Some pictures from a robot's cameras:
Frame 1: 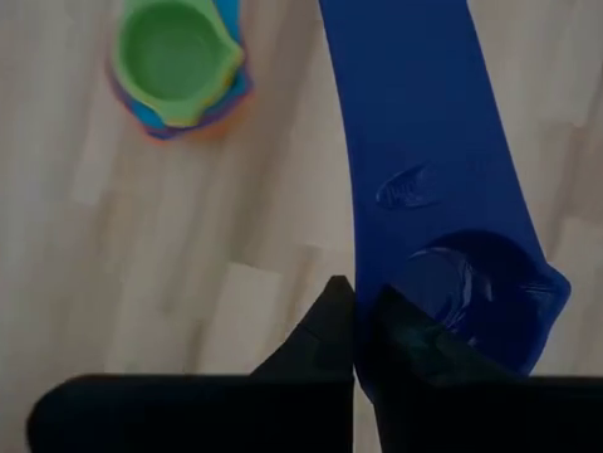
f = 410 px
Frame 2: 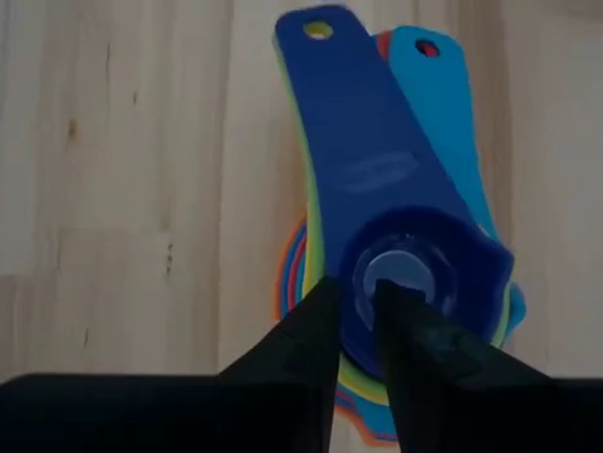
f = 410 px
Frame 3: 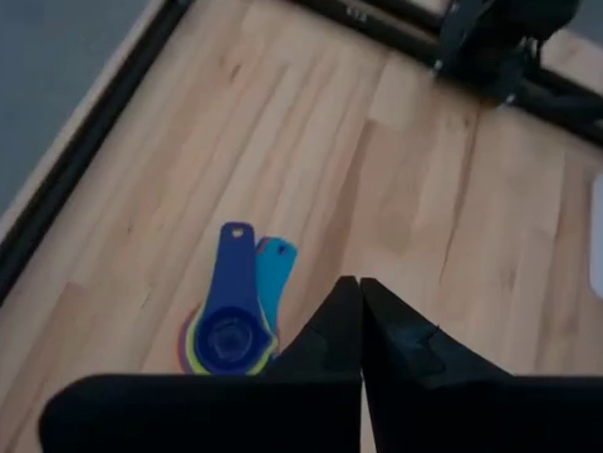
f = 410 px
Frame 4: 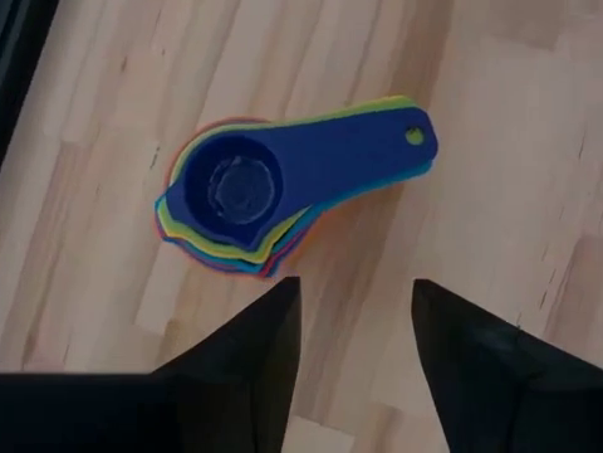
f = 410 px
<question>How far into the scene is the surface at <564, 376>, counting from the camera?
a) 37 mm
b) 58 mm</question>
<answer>b</answer>
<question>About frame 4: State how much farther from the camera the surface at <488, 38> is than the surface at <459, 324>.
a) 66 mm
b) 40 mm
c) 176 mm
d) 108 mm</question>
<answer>c</answer>
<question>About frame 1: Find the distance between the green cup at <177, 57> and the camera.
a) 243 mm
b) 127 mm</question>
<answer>a</answer>
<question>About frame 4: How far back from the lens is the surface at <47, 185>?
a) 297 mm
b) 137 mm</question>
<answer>a</answer>
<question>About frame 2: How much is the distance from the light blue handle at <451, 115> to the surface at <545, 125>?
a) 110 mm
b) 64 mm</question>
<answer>a</answer>
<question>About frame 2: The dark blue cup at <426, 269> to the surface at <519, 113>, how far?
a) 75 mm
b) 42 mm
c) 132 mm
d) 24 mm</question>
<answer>c</answer>
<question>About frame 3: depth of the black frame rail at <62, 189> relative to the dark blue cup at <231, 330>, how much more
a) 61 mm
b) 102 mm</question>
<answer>a</answer>
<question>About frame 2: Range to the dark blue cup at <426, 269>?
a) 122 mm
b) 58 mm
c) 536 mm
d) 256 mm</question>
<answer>a</answer>
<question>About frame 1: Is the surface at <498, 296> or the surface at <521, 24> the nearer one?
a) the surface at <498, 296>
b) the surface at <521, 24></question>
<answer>a</answer>
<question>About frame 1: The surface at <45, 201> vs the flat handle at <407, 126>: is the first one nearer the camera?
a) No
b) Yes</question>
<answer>a</answer>
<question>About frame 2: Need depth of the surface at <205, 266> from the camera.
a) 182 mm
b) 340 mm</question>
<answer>a</answer>
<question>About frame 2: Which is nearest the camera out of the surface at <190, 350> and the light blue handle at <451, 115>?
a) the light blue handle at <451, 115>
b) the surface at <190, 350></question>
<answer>a</answer>
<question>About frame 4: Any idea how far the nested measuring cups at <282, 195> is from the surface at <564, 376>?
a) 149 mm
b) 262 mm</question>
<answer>a</answer>
